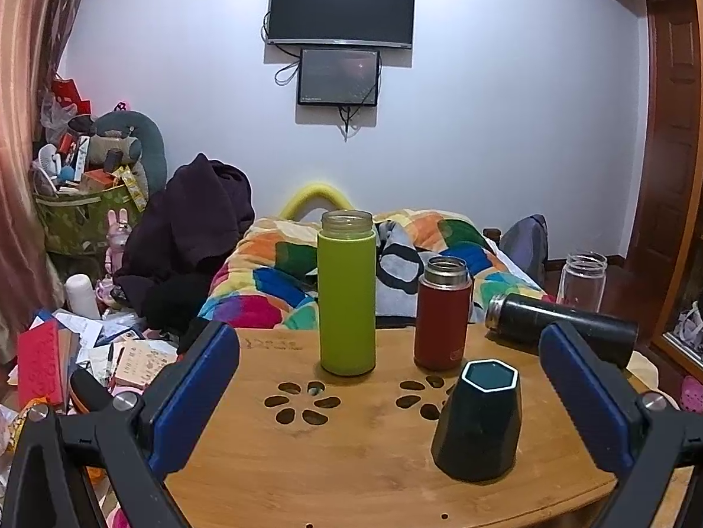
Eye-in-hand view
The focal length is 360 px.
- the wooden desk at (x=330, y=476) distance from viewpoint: 9.4 inches
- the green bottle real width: 2.4 inches
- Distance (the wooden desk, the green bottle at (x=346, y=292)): 7.3 inches
